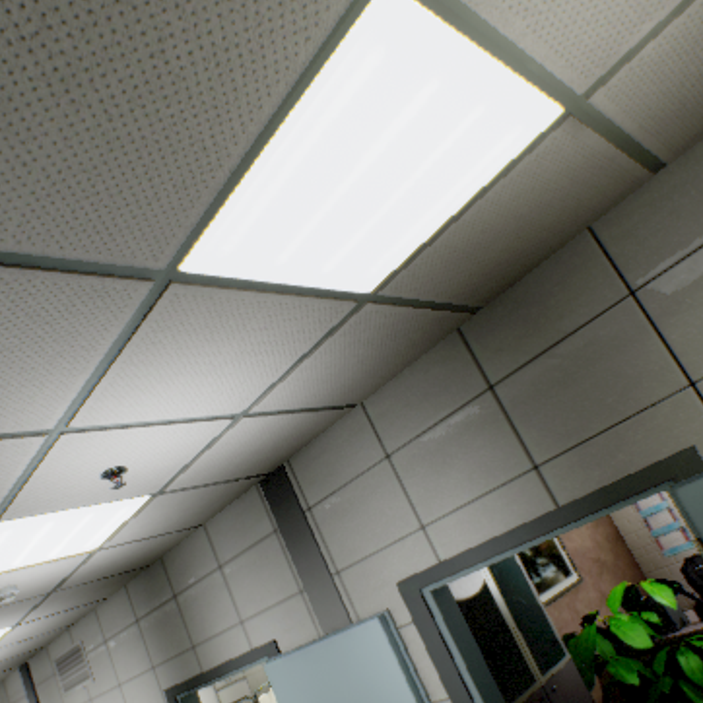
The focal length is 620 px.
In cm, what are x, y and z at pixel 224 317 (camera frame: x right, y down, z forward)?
(-48, -11, 232)

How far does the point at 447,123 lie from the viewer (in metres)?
1.97

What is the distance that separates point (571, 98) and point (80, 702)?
7707 mm

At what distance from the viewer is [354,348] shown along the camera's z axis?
3.14m

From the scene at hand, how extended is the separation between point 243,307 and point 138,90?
1021 mm

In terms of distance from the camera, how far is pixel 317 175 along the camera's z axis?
1.89 m

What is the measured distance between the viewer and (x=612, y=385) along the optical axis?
3054 millimetres

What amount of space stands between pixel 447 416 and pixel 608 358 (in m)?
0.92

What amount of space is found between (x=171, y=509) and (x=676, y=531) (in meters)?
6.06

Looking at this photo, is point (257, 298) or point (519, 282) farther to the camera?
point (519, 282)

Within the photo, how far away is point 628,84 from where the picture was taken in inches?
88.4

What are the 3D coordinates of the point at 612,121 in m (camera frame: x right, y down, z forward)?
(0.90, -0.77, 2.40)

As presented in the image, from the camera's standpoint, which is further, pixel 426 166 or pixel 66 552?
pixel 66 552

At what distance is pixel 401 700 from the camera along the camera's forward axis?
11.5 feet

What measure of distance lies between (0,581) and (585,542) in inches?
235

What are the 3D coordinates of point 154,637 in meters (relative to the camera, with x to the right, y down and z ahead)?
(-1.93, 2.80, 5.58)

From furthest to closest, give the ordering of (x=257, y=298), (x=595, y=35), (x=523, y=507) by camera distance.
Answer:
(x=523, y=507) > (x=257, y=298) > (x=595, y=35)

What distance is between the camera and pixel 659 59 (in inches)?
86.8

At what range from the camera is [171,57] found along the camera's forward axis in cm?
136

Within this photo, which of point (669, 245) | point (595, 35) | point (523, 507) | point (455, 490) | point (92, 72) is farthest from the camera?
point (455, 490)

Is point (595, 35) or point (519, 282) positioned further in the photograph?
point (519, 282)

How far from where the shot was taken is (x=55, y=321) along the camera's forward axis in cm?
188

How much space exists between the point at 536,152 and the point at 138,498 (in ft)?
9.39
